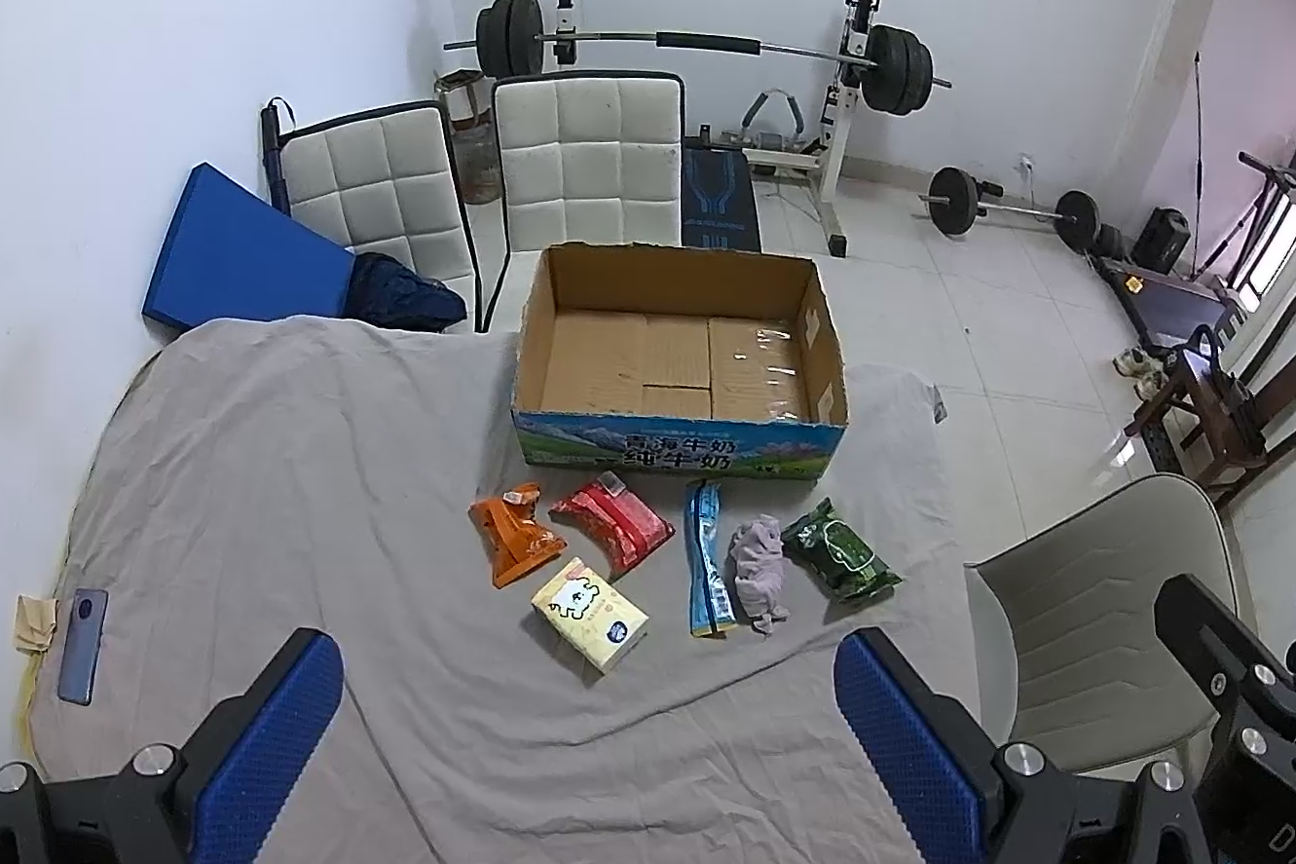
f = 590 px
Question: Which way does the yellow tissue pack at [590, 615] slide in the picture if it's pulled away from the green pack at [838, 554], left or right?
Answer: Left.

Question: If this photo were flipped left-to-right, would the orange pouch appear to the left or right of the green pack at [838, 554]?
Answer: Right.

